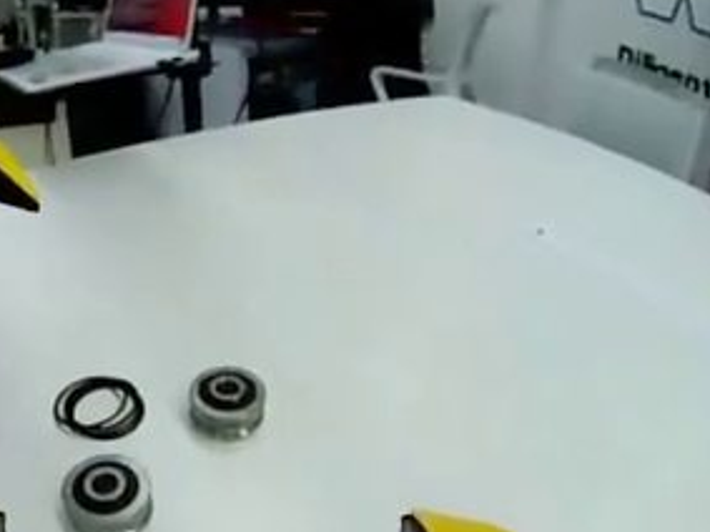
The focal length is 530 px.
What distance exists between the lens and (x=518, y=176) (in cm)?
73.6

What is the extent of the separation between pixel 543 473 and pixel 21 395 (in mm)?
305

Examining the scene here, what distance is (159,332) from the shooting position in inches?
13.05

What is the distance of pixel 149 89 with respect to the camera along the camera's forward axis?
83.94 inches

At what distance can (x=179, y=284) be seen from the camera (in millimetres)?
383

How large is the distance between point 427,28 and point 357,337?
2.442m

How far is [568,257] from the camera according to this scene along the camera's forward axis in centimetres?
52.8

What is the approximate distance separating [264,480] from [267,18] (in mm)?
2583

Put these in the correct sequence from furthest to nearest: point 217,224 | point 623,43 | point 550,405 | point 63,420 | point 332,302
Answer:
point 623,43 → point 217,224 → point 332,302 → point 550,405 → point 63,420

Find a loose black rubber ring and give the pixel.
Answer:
(99, 407)

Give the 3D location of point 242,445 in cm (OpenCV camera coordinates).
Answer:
(-5.6, 9.5, 26.4)

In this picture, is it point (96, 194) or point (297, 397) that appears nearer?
point (297, 397)

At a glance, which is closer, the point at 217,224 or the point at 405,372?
the point at 405,372

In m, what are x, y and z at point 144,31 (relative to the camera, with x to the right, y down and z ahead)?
(-0.323, -0.386, 0.753)

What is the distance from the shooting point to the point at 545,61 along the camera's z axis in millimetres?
2216

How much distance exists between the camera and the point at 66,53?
0.760 meters

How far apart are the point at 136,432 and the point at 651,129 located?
2.455 m

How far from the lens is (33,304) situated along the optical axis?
329mm
